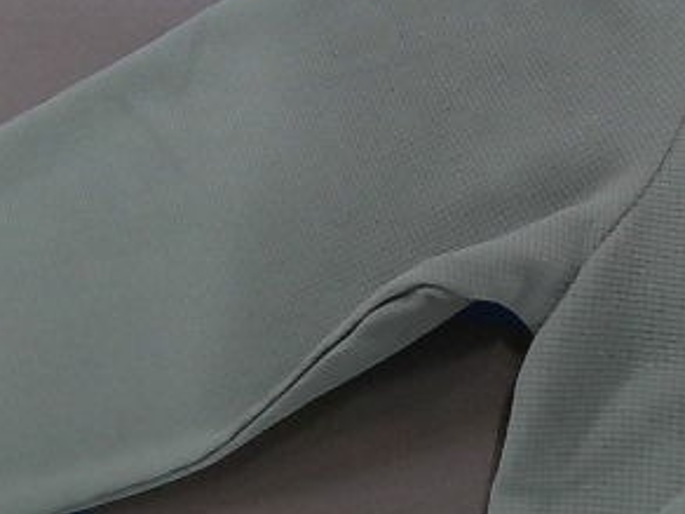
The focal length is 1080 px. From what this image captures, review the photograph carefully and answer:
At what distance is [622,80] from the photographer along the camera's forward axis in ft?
1.059

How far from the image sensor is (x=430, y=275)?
11.95 inches

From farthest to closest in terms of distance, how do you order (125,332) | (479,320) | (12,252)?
1. (12,252)
2. (125,332)
3. (479,320)

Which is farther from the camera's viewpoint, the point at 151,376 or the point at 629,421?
the point at 151,376

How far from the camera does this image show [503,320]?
0.316 m

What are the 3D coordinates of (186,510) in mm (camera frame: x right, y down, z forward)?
(-47, 77, 339)

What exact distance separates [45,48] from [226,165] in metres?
0.101

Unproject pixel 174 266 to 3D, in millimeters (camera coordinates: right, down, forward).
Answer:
(-55, 3, 370)

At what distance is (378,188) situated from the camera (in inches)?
13.67

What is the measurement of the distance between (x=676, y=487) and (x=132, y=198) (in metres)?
0.208

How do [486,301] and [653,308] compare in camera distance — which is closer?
[653,308]

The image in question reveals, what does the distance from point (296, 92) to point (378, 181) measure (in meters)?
0.048

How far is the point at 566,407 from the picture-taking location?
0.972 ft

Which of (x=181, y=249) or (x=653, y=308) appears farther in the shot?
(x=181, y=249)

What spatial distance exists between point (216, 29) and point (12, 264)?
10.9cm

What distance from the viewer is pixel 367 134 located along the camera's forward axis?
35.5cm

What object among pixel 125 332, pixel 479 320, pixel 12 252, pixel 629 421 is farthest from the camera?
pixel 12 252

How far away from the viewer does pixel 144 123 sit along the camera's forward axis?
394 millimetres

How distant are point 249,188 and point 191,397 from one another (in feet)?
0.233

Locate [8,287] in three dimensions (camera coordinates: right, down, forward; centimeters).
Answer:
(-11.5, 1.1, 39.5)

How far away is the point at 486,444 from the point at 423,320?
4.0 cm

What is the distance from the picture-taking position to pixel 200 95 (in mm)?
388

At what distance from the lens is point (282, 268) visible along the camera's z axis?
353mm
